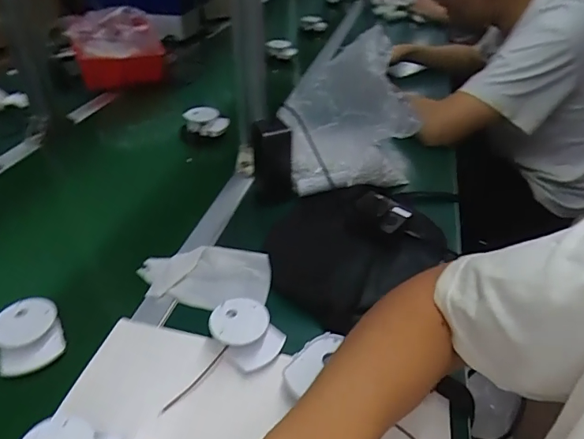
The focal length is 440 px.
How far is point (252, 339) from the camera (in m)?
0.476
